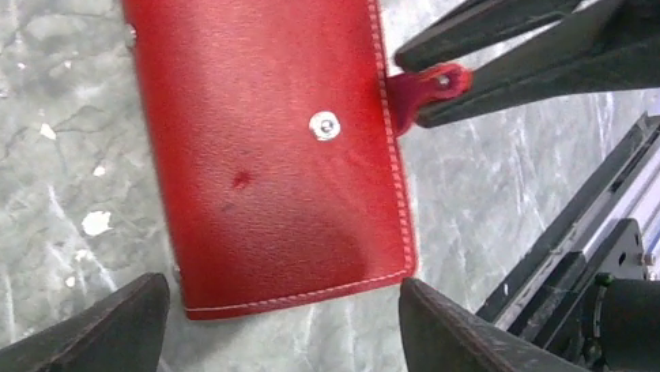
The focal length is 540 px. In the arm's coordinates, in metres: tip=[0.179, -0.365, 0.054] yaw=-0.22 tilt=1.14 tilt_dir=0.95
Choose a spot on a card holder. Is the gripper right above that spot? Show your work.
Card holder: at (260, 134)
Where the gripper would land: (266, 292)
Error right in the picture: about -0.005 m
Error up in the picture: about 0.046 m
Picture right, in the arm's axes = (cos(yaw), sin(yaw)) = (cos(-0.22), sin(-0.22)) = (0.976, -0.218)
Picture up, in the arm's axes = (-sin(yaw), cos(yaw)) = (0.218, 0.976)
Move = error right * picture right + error up * picture up = -0.005 * (0.976, -0.218) + 0.046 * (0.218, 0.976) = (0.005, 0.046) m
New position = tip + move = (0.179, -0.365) + (0.005, 0.046) = (0.184, -0.319) m
Distance to move = sqrt(0.005^2 + 0.046^2) = 0.046 m
Lined up (within 0.02 m)? 0.046 >= 0.02, so no
